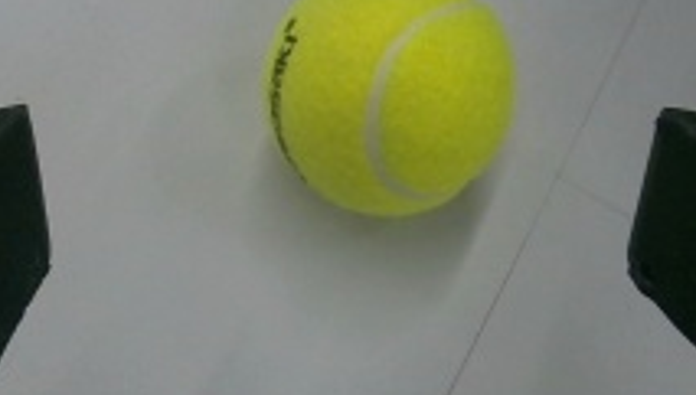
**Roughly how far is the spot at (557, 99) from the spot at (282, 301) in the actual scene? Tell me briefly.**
Roughly 11.8 centimeters.

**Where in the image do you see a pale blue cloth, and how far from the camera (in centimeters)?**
I'd need a view that shows the pale blue cloth, and this one doesn't.

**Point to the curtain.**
I can't tell, because I don't see any curtain.

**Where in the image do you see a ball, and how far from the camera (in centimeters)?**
(393, 86), 16.2 centimeters

